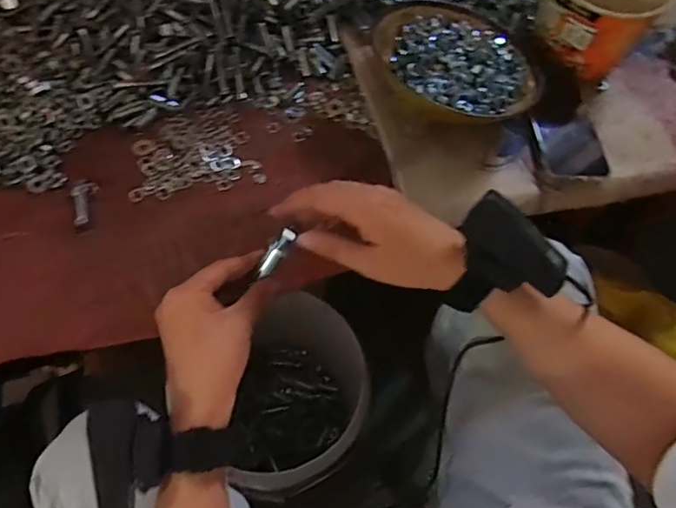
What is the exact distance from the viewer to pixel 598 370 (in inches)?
14.21

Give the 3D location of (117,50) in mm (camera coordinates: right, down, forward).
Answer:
(-249, -230, 588)

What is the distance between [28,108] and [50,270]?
0.182 m

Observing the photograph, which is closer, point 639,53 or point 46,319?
point 46,319

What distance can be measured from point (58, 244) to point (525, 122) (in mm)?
505

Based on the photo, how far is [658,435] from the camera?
363mm

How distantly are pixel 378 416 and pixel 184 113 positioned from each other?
584 mm

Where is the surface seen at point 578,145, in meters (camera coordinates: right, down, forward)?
(0.285, -0.129, 0.641)

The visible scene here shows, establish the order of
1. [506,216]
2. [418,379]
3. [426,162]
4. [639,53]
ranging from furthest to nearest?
[418,379] > [639,53] > [426,162] > [506,216]

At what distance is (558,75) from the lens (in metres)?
0.673

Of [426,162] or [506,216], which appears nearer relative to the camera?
[506,216]

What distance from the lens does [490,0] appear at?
0.705 meters

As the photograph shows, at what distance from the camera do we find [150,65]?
58.8cm

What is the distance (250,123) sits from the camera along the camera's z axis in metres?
0.598

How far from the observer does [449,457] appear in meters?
0.516

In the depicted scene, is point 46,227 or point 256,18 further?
point 256,18

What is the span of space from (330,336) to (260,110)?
1.063 ft

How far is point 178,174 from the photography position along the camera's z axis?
548 mm

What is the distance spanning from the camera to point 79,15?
23.13 inches

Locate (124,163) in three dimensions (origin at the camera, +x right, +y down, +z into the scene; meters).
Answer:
(-0.224, -0.095, 0.551)

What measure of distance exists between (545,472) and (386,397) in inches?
19.12

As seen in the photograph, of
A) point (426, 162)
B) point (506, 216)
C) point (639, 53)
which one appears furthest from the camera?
point (639, 53)

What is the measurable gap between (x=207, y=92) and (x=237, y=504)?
0.439 metres
